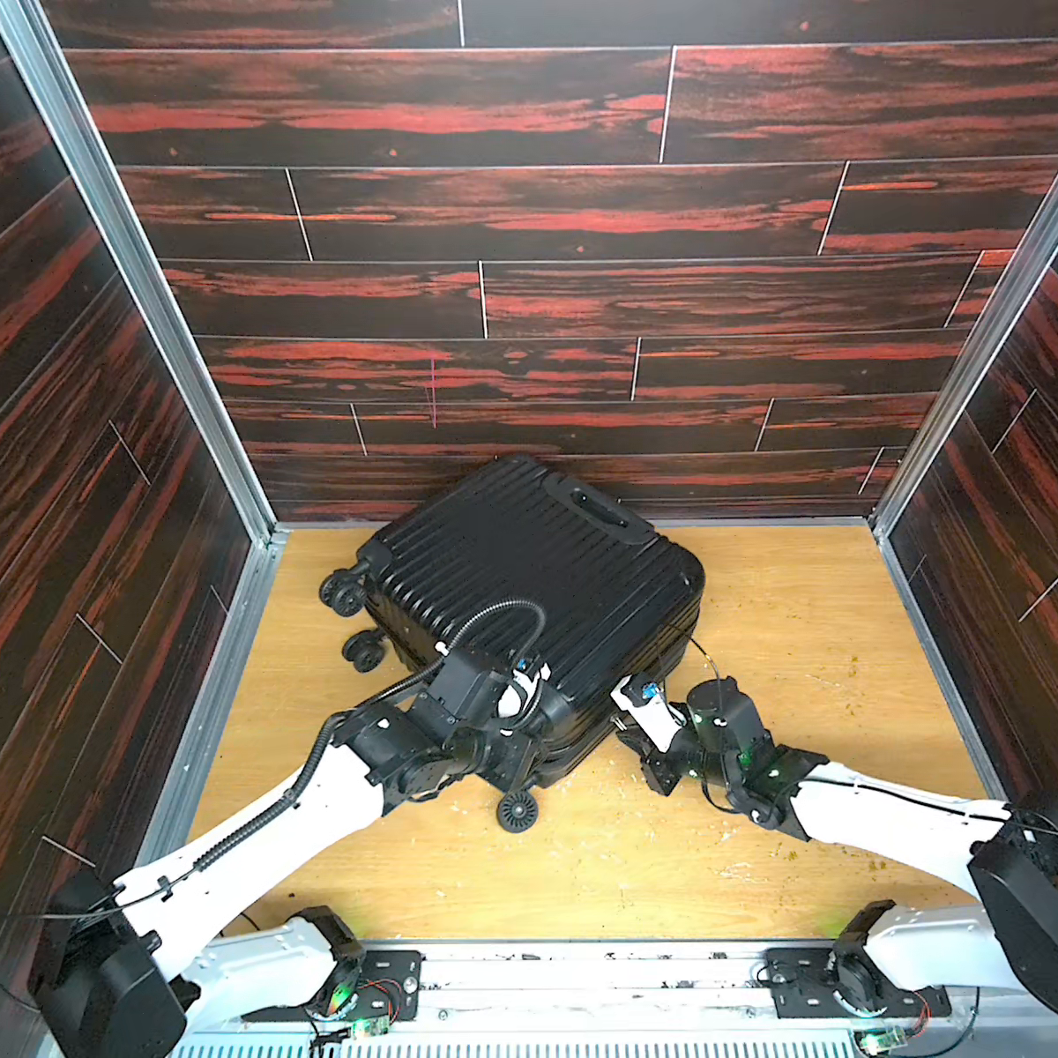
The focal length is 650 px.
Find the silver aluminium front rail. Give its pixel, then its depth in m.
(484, 1000), 0.746 m
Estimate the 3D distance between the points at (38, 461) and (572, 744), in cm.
69.2
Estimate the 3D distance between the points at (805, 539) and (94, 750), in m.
1.167
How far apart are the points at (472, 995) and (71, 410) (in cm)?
83.5
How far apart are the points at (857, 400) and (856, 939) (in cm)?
79.5
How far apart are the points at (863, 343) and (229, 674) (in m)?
1.115
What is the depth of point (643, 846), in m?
0.858
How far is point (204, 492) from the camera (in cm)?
108.0
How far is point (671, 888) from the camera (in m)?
0.829
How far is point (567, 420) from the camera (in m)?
1.058
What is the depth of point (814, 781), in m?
0.617
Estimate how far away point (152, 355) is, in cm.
93.4
